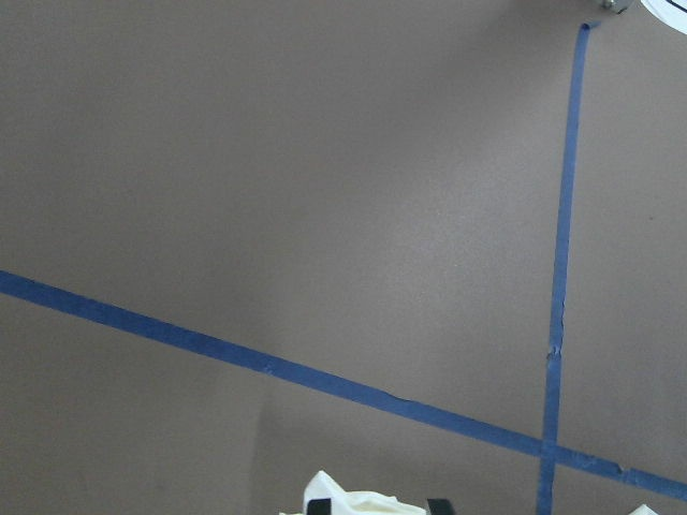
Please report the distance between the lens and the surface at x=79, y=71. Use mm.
About 279 millimetres.

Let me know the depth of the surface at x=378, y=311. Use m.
About 0.282 metres from the camera.

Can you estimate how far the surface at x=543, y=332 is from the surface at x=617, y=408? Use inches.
2.6 inches or so.

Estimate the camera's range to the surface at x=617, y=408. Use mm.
That's 309 millimetres.

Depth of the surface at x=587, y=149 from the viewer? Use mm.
Around 376 millimetres.

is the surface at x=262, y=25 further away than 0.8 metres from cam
Nope.

